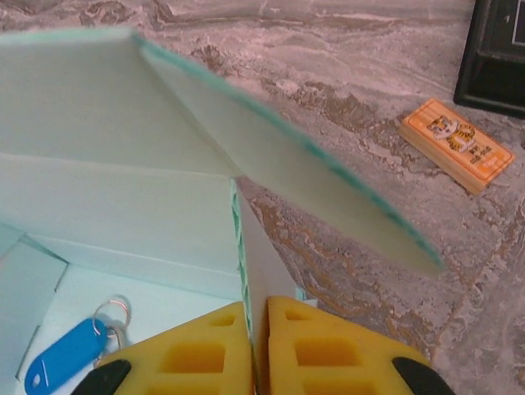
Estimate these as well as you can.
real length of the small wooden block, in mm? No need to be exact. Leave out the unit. 59
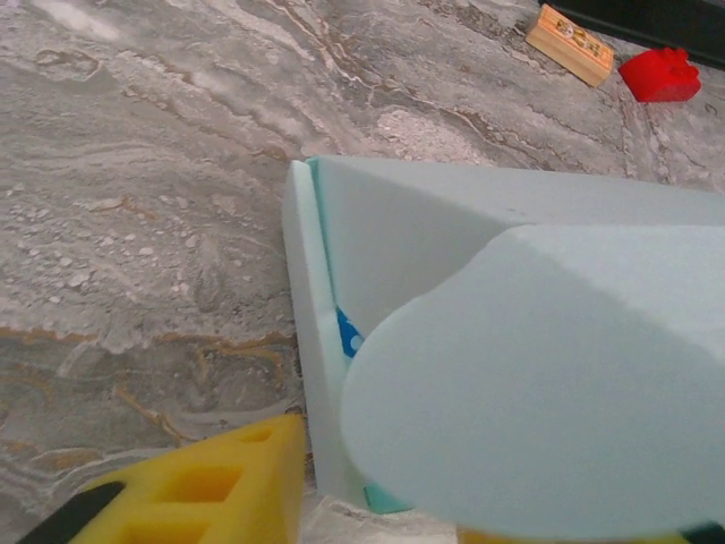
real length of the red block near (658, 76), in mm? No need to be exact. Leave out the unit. 51
